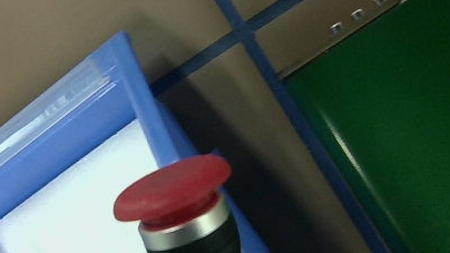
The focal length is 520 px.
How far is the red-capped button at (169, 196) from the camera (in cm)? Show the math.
Physical size ≈ 3.8 cm
Edges: (115, 218), (229, 172)
Size in pixels = √((229 - 115)² + (218 - 172)²) = 123 px
Depth = focal length · physical size / size in pixels = 520 · 3.8 / 123 = 16.1 cm
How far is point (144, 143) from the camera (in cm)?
36.7
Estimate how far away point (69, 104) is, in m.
0.338
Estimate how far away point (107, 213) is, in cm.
37.3
